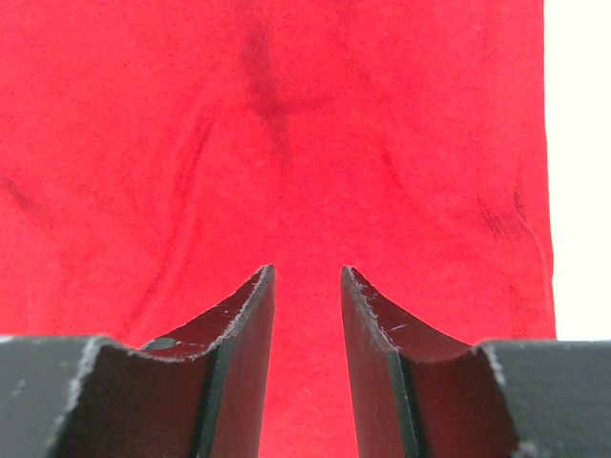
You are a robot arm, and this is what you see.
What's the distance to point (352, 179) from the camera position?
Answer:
approximately 0.246 meters
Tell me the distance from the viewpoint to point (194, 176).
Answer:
approximately 0.253 meters
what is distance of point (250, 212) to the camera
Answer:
approximately 0.256 meters
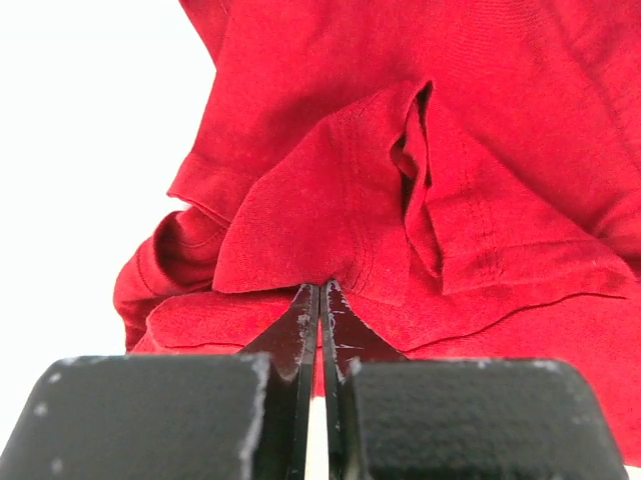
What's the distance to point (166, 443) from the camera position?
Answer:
approximately 0.030 meters
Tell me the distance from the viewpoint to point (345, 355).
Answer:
approximately 0.079 meters
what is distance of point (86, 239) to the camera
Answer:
approximately 0.214 meters
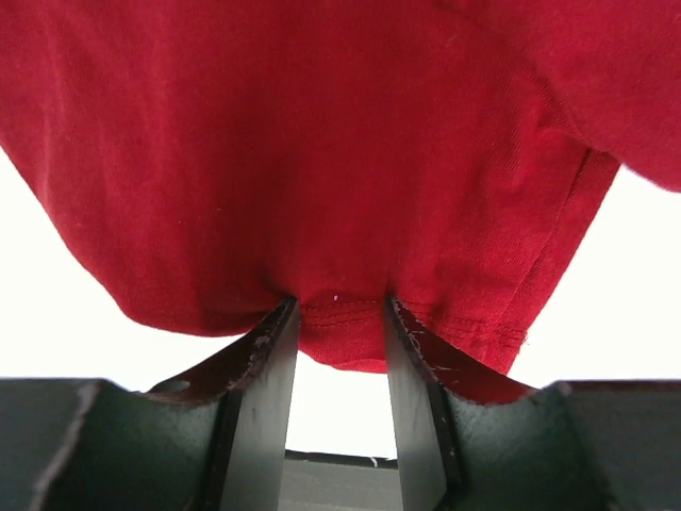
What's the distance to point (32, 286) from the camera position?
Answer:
approximately 0.151 meters
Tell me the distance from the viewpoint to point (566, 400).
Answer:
approximately 0.035 meters
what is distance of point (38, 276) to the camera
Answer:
approximately 0.148 meters
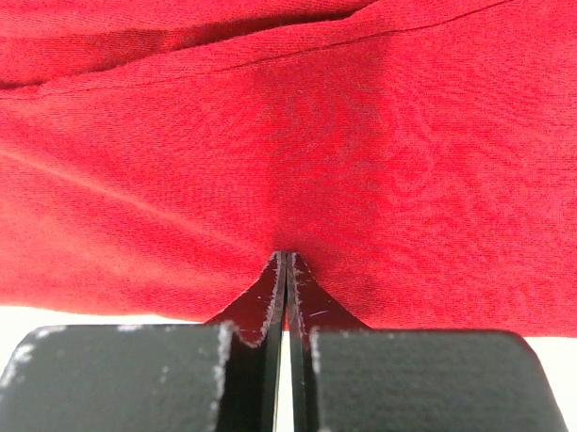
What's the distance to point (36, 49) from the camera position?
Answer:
approximately 0.138 meters
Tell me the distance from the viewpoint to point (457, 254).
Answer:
approximately 0.127 meters
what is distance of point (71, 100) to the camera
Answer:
approximately 0.137 meters
